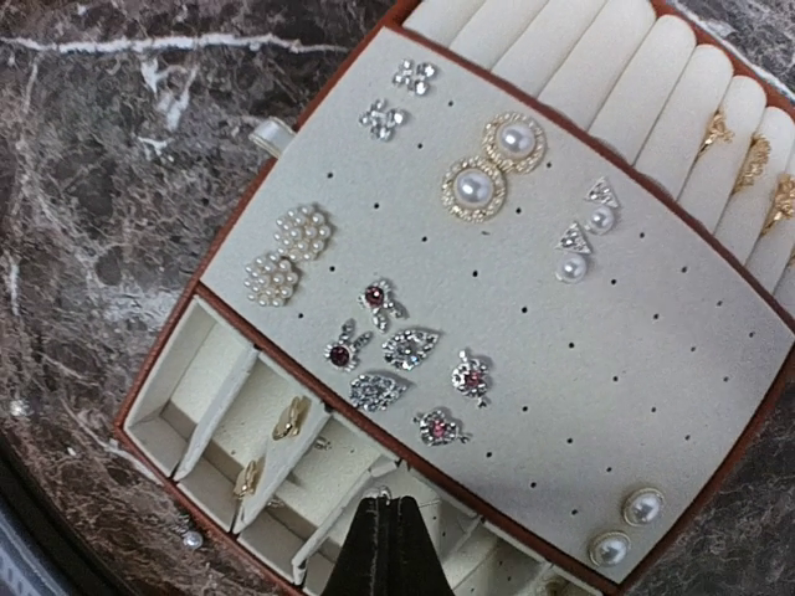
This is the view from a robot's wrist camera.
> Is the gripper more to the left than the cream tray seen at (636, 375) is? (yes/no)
Yes.
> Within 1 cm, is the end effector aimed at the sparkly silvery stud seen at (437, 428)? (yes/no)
No.
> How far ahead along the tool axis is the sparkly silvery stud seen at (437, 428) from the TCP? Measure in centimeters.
1.2 cm.
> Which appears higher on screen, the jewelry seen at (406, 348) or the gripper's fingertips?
The jewelry seen at (406, 348).
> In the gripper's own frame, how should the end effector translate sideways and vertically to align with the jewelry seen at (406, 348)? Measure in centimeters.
Right: 0.4 cm, up: 3.4 cm.
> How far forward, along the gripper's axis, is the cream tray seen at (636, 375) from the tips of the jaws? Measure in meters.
0.012 m.
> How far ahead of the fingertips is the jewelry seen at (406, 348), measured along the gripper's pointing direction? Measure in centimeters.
2.2 cm.
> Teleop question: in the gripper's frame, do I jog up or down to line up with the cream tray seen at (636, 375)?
Up.
